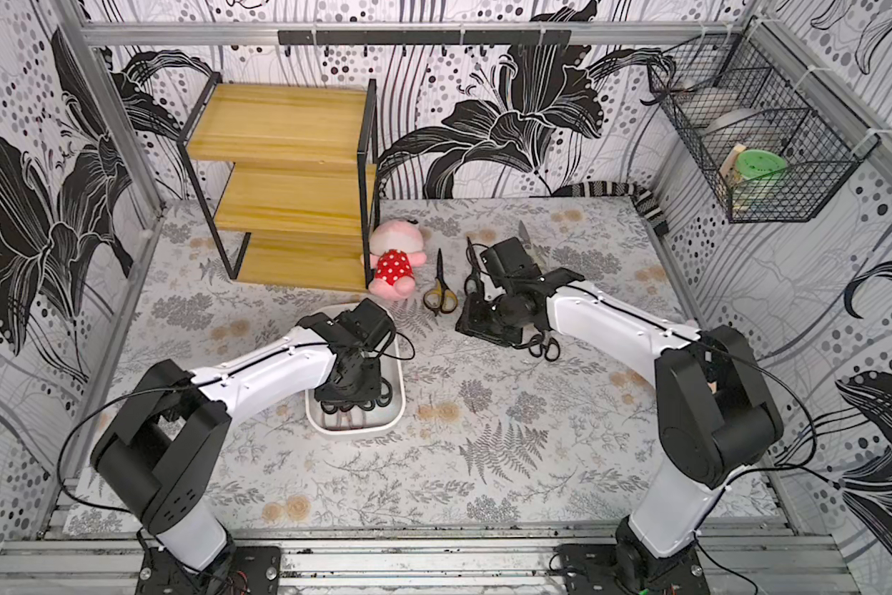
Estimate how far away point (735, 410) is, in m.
0.500
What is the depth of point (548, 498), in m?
0.821
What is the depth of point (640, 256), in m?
1.137
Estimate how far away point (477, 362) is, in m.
0.977
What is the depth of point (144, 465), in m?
0.466
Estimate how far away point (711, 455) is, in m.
0.471
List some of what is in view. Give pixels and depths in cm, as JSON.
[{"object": "pink plush pig toy", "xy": [396, 246], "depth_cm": 107.9}, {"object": "green lid in basket", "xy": [751, 162], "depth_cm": 81.3}, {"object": "aluminium base rail", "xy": [747, 572], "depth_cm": 75.6}, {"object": "wooden shelf black frame", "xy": [284, 177], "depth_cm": 106.4}]
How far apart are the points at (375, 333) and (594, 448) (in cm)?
44.3
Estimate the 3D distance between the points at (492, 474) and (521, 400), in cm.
14.2
